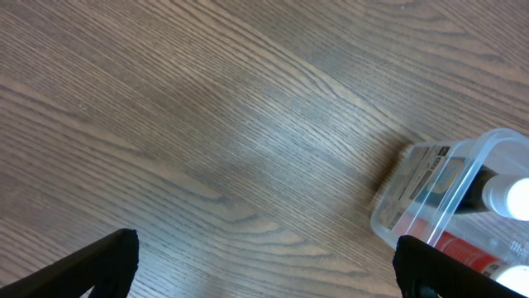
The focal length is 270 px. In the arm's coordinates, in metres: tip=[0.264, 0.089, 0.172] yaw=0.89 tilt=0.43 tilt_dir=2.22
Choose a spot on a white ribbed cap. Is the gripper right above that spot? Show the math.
White ribbed cap: at (506, 189)
Going straight down, the gripper lands at: (245, 175)
Offset right in the image ≈ 0.173 m
Offset up in the image ≈ 0.004 m
Image right, in the arm's axes = (cos(yaw), sin(yaw)) = (cos(0.89), sin(0.89)) = (0.629, 0.777)
Image up, in the arm's axes = (-sin(yaw), cos(yaw)) = (-0.777, 0.629)
Move = offset right × image right + offset up × image up = 0.173 × (0.629, 0.777) + 0.004 × (-0.777, 0.629) = (0.106, 0.137) m
Goal = tip + move = (0.264, 0.089) + (0.106, 0.137) = (0.370, 0.226) m
Length of the move = √(0.106² + 0.137²) = 0.173 m
Lined up (within 0.02 m)? 0.173 ≥ 0.02, so no
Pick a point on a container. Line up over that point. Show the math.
Container: at (421, 195)
Going straight down, the gripper lands at: (245, 175)
Offset right in the image ≈ 0.145 m
Offset up in the image ≈ -0.009 m
Image right, in the arm's axes = (cos(yaw), sin(yaw)) = (cos(0.89), sin(0.89)) = (0.629, 0.777)
Image up, in the arm's axes = (-sin(yaw), cos(yaw)) = (-0.777, 0.629)
Move = offset right × image right + offset up × image up = 0.145 × (0.629, 0.777) + (-0.009) × (-0.777, 0.629) = (0.098, 0.107) m
Goal = tip + move = (0.264, 0.089) + (0.098, 0.107) = (0.362, 0.196) m
Length of the move = √(0.098² + 0.107²) = 0.145 m
Lined up to begin with (within 0.02 m)? 0.145 ≥ 0.02, so no
